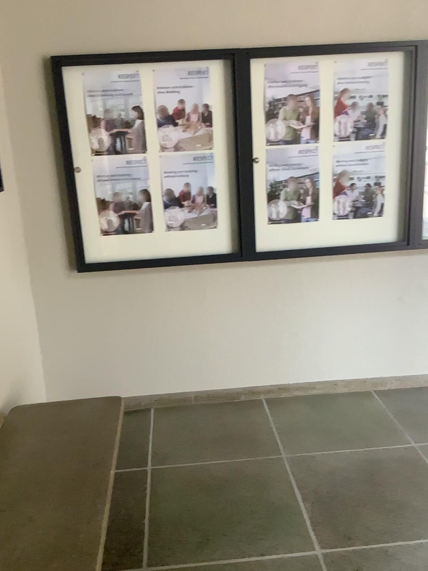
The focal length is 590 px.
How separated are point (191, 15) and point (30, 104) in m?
0.95

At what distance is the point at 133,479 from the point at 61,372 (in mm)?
964

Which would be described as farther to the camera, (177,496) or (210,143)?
(210,143)

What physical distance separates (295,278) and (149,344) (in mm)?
949

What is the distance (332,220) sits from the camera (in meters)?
3.38

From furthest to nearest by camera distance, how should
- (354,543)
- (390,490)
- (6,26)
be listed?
(6,26)
(390,490)
(354,543)

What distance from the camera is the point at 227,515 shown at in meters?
2.52

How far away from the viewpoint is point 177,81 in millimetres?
3109

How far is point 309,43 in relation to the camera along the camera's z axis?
311cm

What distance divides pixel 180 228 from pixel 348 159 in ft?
3.35

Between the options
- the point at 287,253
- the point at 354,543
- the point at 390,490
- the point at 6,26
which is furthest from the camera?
the point at 287,253

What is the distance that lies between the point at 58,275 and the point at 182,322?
0.76 metres

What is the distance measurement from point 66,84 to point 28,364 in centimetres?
146

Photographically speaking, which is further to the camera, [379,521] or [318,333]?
[318,333]

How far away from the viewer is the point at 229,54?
3.09 meters

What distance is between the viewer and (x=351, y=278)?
349cm

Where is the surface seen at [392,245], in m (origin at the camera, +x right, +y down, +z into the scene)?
(1.05, -0.24, 3.45)

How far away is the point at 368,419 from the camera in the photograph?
10.7ft

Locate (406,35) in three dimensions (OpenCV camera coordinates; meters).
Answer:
(1.03, -1.34, 3.14)

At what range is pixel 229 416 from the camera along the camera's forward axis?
3405 millimetres

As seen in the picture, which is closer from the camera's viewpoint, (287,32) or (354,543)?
(354,543)

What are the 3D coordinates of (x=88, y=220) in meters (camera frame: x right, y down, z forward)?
(-0.69, -0.36, 3.26)

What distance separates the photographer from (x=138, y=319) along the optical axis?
11.3 ft
